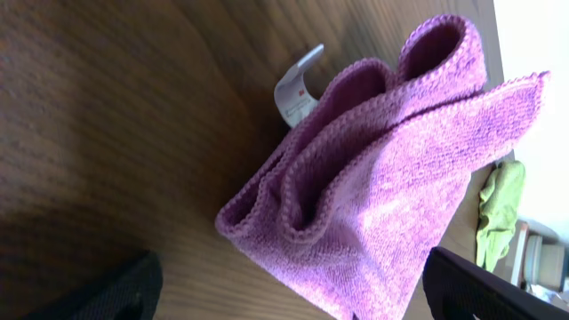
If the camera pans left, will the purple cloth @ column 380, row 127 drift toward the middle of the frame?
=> no
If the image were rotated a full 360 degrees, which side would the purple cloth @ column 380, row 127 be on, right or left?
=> right
